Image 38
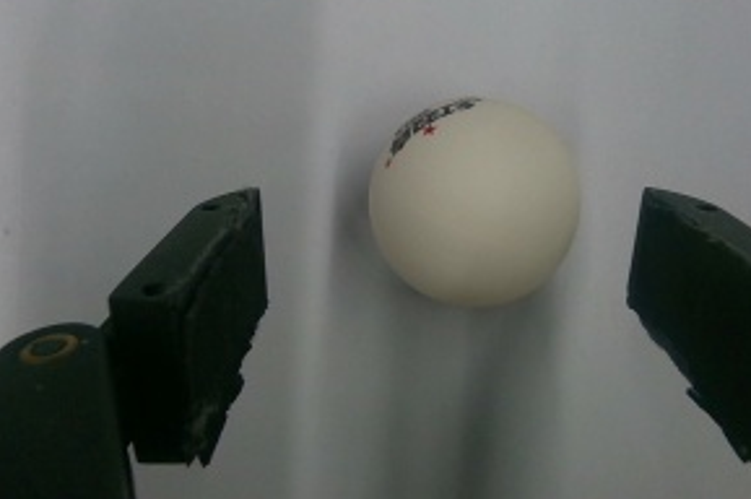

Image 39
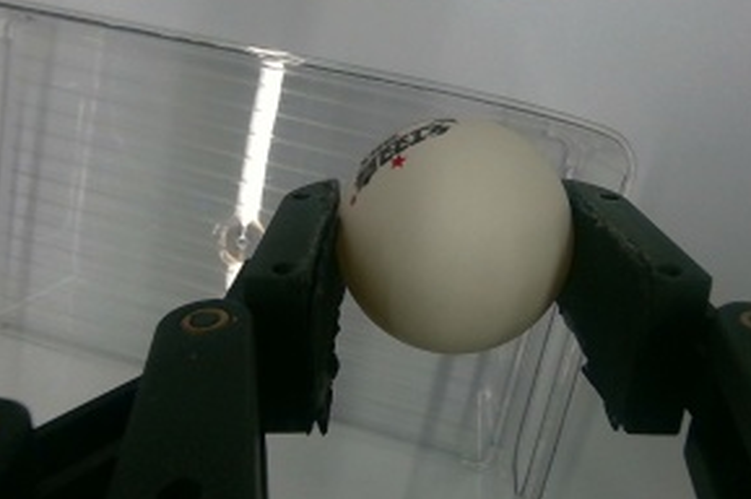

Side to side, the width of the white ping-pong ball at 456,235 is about 3.7 cm.
